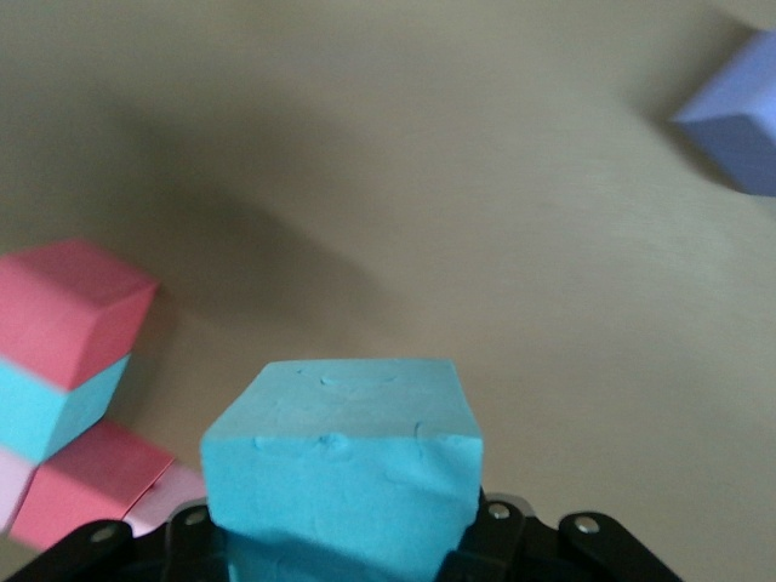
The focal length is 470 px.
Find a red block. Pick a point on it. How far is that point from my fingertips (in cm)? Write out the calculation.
Where the fingertips would meet: pixel (359, 463), depth ≈ 16.4 cm
Red block: pixel (74, 302), depth ≈ 24.5 cm
Ahead = object depth - fingertip depth = 24.5 - 16.4 = 8.1 cm
Right of the fingertips ≈ -15.6 cm
Down from the fingertips ≈ -5.5 cm
Total distance = √(ahead² + right² + down²) = √(8.1² + (-15.6)² + (-5.5)²) = 18.4 cm
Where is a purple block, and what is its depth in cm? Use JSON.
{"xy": [729, 120], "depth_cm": 21.9}
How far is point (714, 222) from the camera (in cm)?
26.7
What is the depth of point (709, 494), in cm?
31.5
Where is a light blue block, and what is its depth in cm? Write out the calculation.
Location: (343, 463)
Opposite edges: (204, 470), (480, 470)
Size in the image = 480 - 204 = 276 px
True size ≈ 6.0 cm
Depth = focal length × true size / size in the image = 470 × 6.0 / 276 = 10.2 cm
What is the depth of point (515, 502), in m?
0.327
